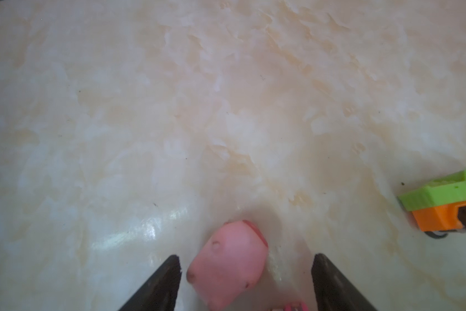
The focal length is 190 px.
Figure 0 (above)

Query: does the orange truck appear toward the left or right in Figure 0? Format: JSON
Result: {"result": "right"}
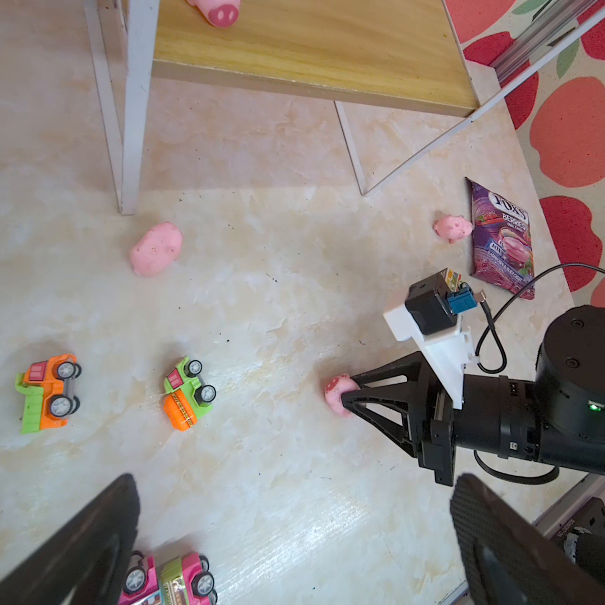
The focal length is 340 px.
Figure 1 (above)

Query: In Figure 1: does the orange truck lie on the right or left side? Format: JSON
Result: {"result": "left"}
